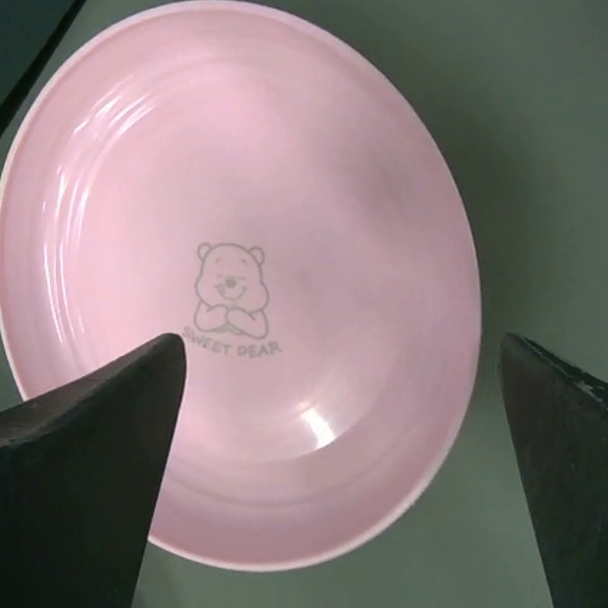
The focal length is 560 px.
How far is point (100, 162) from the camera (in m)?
0.220
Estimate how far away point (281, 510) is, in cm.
21.7
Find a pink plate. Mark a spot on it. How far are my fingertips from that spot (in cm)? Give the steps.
Where the fingertips would meet: pixel (342, 345), depth: about 14.9 cm
Pink plate: pixel (221, 182), depth: about 21.5 cm
Forward = object depth - fingertip depth = 21.5 - 14.9 = 6.6 cm
Right of the fingertips: about -4.8 cm
Down from the fingertips: about -5.4 cm
Distance = sqrt(forward^2 + right^2 + down^2) = sqrt(6.6^2 + (-4.8)^2 + (-5.4)^2) = 9.8 cm
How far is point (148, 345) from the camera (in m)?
0.129
